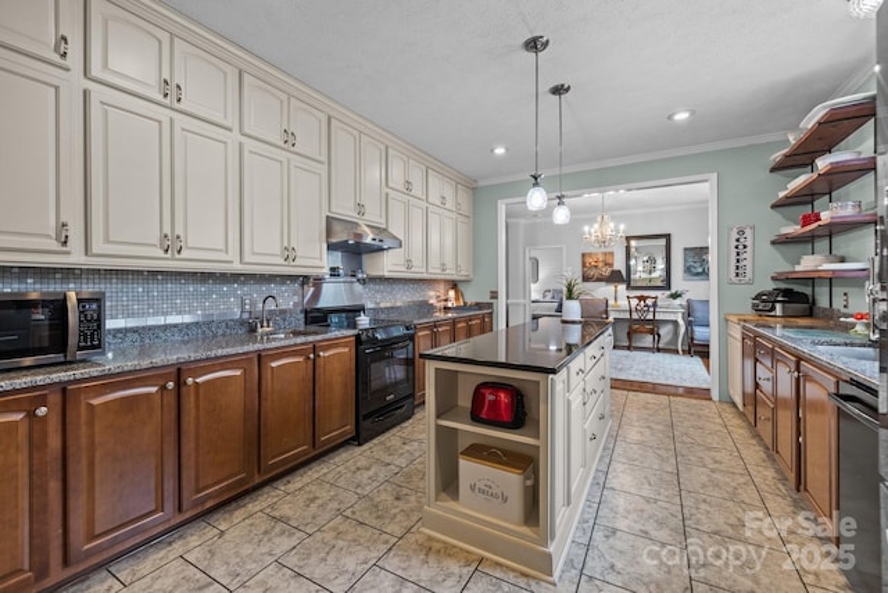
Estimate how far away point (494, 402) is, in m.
1.686
